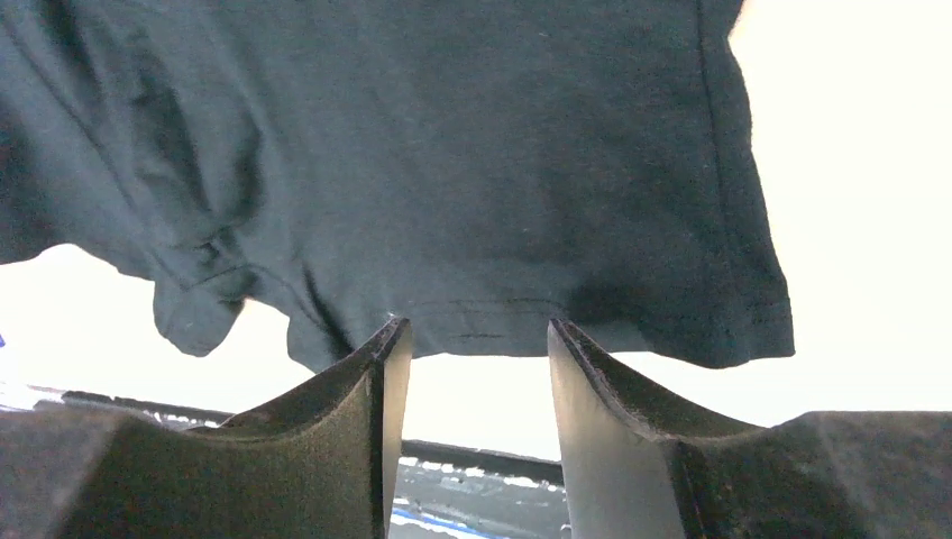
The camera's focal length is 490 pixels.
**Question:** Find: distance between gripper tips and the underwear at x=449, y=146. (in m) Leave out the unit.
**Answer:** 0.054

